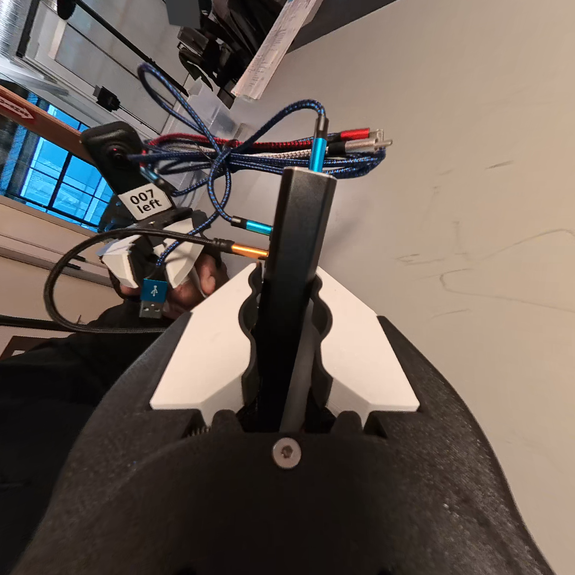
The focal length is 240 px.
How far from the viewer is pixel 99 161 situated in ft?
0.686

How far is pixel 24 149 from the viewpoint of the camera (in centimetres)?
438.4

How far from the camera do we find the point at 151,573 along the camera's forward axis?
37mm

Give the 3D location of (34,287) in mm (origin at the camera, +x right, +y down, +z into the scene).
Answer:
(-2381, -1, 2269)

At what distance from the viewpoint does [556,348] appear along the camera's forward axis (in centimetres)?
9.3

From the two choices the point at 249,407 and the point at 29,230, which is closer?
the point at 249,407

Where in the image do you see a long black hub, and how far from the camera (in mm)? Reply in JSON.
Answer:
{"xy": [298, 249], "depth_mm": 111}

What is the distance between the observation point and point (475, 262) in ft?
0.402

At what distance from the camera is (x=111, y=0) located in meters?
4.357

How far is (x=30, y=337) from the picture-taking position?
0.629 meters

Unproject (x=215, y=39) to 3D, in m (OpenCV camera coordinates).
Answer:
(-0.975, -3.363, 3.266)

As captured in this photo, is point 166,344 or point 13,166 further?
point 13,166

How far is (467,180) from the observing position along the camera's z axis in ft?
0.456

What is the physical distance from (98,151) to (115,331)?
5.98 inches

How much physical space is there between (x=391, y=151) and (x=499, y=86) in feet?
0.213

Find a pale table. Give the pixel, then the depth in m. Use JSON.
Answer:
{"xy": [466, 217], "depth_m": 0.133}

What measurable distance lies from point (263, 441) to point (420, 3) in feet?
1.189

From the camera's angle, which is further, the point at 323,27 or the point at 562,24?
the point at 323,27

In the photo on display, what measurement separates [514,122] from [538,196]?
0.165 ft
